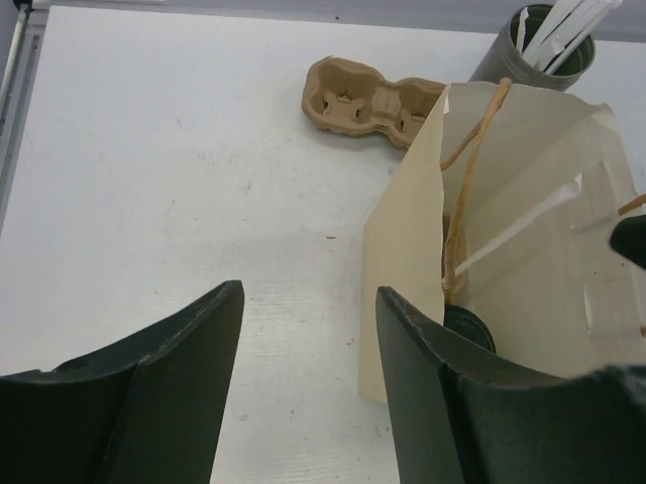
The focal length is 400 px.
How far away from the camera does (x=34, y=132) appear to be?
0.51 m

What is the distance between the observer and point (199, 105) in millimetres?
541

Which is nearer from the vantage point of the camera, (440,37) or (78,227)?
(78,227)

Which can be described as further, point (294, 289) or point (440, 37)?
point (440, 37)

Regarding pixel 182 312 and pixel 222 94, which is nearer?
pixel 182 312

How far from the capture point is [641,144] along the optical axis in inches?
23.63

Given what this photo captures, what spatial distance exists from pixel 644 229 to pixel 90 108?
598mm

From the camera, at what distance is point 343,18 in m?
0.63

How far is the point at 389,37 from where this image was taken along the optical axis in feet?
2.01

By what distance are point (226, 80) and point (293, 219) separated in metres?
0.23

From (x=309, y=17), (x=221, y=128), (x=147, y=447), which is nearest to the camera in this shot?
(x=147, y=447)

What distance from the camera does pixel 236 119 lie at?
21.30 inches

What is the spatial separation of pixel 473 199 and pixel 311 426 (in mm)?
302

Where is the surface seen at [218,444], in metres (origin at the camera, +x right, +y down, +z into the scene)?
(-0.108, 0.209, 0.417)

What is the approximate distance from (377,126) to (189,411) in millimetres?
464

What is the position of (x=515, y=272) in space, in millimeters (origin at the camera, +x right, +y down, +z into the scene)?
(182, 25, 369)

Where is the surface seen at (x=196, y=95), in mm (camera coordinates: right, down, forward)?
(-172, -209, 546)

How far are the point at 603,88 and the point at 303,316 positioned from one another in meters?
0.60

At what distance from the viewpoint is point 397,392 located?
107 mm

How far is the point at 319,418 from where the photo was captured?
43.5 cm

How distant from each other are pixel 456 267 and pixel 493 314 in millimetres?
74

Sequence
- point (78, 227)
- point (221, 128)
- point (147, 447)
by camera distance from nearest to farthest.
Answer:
1. point (147, 447)
2. point (78, 227)
3. point (221, 128)

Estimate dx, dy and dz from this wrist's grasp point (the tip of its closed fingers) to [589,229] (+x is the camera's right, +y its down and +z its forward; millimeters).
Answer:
(194, -29, 127)

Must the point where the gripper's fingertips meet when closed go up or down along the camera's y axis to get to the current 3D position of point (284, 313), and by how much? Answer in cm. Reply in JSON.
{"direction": "down", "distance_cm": 6.1}

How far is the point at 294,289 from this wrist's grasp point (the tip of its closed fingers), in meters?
0.33

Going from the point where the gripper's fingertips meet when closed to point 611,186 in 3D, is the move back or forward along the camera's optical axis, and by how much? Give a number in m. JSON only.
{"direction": "forward", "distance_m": 0.109}

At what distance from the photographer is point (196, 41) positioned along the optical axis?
57.4 cm
